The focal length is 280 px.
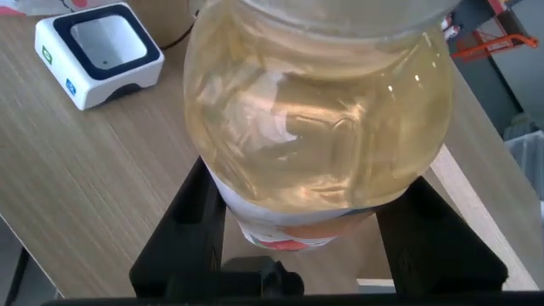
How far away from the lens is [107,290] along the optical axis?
0.30 meters

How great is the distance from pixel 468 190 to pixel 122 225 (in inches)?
15.56

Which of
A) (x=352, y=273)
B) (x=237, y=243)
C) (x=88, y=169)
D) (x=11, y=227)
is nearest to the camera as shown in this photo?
(x=11, y=227)

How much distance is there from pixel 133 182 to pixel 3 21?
0.24 m

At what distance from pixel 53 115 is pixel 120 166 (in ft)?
0.31

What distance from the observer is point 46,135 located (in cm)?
31.5

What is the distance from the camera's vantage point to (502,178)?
375 millimetres

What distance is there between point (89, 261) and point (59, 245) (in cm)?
3.4

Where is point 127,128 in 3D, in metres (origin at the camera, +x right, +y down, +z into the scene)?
(-0.196, -0.031, 0.370)

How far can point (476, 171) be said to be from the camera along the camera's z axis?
0.32 meters

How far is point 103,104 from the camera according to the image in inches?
14.27

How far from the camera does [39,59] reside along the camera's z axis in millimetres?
337

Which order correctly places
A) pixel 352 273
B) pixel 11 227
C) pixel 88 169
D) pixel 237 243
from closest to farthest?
1. pixel 11 227
2. pixel 88 169
3. pixel 237 243
4. pixel 352 273

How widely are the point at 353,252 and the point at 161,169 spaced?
0.38 m

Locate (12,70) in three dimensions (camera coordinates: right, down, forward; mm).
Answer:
(-303, -95, 318)

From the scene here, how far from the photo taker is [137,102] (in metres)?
0.39

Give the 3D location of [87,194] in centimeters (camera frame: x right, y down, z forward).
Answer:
(-21.6, 4.9, 31.9)

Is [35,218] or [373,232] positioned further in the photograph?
[373,232]

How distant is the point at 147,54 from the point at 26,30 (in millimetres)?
150

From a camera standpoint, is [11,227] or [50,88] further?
[50,88]

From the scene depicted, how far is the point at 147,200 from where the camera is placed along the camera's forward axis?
1.162ft

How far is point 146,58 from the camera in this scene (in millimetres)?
347

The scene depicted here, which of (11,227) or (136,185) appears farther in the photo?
(136,185)
